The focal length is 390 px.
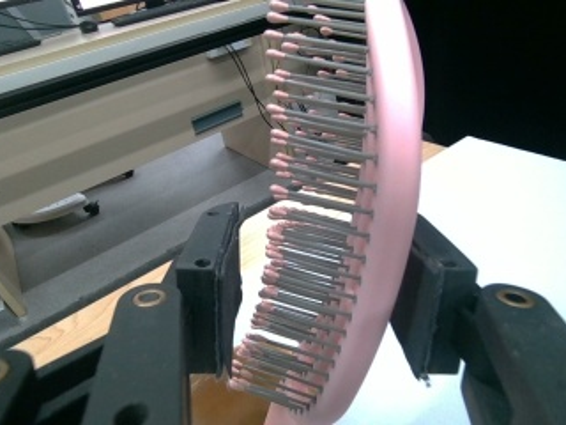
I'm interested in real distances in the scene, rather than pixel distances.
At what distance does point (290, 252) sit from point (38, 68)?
1198mm

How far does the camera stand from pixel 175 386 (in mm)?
51

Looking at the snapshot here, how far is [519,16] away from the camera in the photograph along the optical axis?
1102 millimetres

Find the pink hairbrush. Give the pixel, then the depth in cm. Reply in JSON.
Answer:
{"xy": [386, 220], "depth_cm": 7.3}

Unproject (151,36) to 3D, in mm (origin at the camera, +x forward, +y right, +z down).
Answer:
(1115, -390, -520)

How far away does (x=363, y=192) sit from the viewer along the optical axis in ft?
0.249

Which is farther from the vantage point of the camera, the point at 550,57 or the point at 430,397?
the point at 550,57

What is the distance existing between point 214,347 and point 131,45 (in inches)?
47.92

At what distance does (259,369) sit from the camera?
0.306ft

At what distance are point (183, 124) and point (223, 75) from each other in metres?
0.233

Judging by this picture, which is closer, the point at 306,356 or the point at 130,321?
the point at 130,321

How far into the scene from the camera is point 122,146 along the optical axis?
127.7 centimetres

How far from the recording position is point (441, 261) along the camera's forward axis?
7.7 centimetres

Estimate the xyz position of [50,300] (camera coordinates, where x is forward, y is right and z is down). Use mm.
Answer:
(1323, -827, 311)

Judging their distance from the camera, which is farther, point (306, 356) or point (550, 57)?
point (550, 57)

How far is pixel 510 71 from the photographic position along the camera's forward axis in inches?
47.11

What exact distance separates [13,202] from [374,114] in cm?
136.6

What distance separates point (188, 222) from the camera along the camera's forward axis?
1589mm
